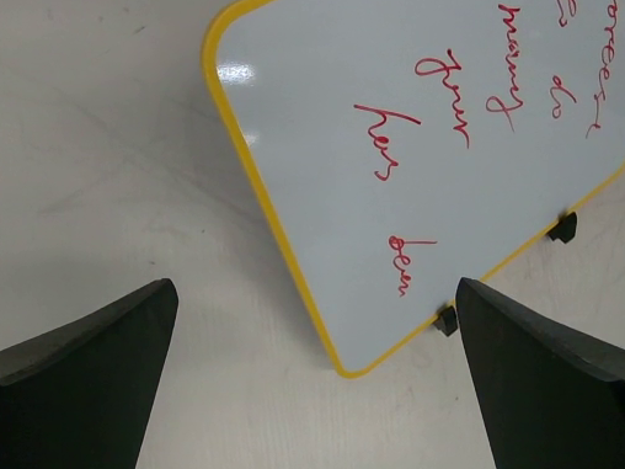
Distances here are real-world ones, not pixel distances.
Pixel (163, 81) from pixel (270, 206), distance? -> Straight line: 0.186 meters.
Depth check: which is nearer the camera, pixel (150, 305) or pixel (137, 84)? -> Pretty sure it's pixel (150, 305).
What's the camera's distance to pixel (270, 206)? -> About 0.255 meters.
